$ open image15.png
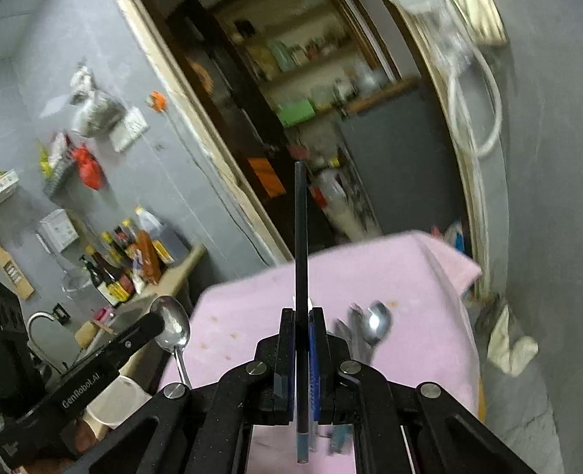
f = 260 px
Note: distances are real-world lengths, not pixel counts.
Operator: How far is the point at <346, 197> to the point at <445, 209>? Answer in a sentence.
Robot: It's about 69.2 cm.
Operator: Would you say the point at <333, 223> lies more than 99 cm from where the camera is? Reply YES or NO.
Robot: YES
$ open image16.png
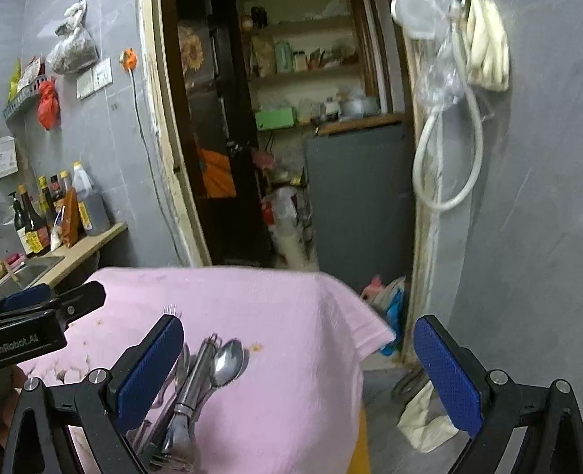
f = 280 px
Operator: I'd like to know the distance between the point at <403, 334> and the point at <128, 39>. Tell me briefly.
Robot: Estimated: 140.4 cm.
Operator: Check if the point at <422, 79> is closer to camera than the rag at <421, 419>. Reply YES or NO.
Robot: YES
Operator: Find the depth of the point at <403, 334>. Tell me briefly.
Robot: Approximately 98.2 cm.
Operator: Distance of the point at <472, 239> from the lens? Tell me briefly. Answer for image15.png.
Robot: 81.1 cm or so.
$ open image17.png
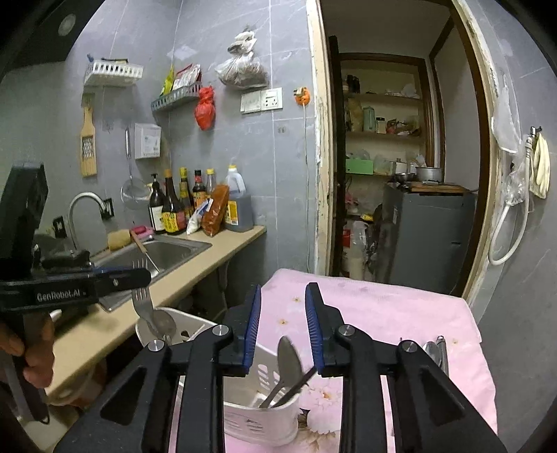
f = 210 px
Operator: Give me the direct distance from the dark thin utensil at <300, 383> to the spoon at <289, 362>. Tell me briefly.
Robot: ~1.8 cm
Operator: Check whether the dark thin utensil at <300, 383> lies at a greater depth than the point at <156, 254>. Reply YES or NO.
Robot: NO
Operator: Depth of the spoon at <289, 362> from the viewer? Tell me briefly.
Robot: Depth: 13.2 cm.
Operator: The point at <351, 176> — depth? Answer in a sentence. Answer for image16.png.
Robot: That's 100.3 cm.
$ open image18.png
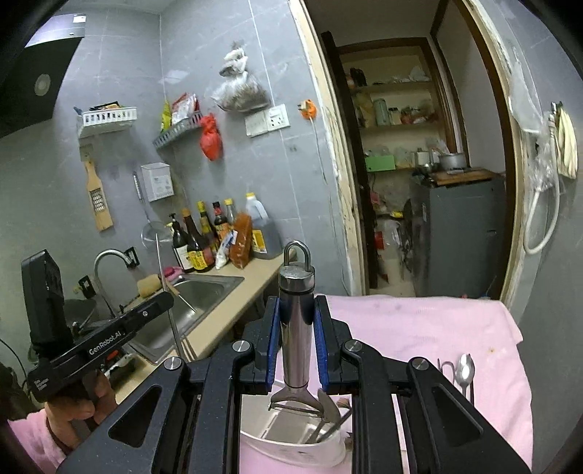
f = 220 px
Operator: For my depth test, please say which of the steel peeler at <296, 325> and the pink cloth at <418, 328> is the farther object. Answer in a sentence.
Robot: The pink cloth is further.
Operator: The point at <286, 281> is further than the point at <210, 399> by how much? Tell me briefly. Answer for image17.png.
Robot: Looks like 41.3 cm.
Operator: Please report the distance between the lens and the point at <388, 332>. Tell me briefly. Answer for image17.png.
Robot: 31.2 cm from the camera.
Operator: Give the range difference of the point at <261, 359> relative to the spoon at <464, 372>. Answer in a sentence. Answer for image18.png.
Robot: I'd say -16.1 cm.
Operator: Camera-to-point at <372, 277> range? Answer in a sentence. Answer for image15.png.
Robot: Its depth is about 37.2 cm.
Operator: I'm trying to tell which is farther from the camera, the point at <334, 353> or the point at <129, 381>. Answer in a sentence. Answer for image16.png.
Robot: That's the point at <334, 353>.
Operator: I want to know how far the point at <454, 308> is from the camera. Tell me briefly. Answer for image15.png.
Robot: About 27.0 cm.
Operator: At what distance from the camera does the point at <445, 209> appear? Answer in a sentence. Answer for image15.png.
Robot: It's 107.9 cm away.
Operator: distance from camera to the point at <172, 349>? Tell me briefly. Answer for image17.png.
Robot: Maybe 7.1 cm.
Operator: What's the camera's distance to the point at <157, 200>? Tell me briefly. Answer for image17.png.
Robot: Roughly 77.4 cm.
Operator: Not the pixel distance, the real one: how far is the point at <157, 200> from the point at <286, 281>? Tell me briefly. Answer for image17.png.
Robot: Close to 65.8 cm.
